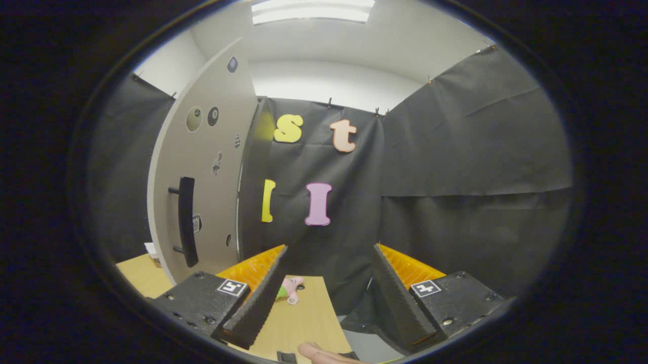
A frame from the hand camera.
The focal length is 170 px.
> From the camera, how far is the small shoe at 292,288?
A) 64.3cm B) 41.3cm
A) 64.3cm
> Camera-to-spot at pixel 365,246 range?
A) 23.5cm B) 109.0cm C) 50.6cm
B) 109.0cm
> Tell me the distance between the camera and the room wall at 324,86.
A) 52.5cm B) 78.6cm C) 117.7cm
C) 117.7cm
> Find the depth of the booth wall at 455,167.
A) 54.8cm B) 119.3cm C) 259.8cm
A) 54.8cm
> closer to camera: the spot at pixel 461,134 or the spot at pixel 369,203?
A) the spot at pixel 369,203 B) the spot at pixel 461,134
B) the spot at pixel 461,134
